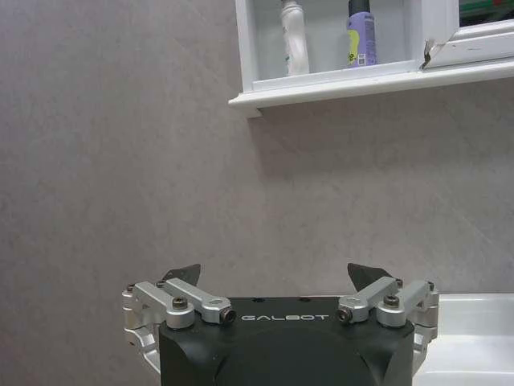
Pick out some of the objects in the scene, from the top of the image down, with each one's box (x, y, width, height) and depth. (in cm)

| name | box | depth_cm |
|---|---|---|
| white bottle | [281, 0, 28, 76] | 51.8 |
| purple bottle | [348, 0, 29, 68] | 50.4 |
| white wall cabinet | [229, 0, 285, 117] | 45.8 |
| white sink | [414, 294, 100, 92] | 53.6 |

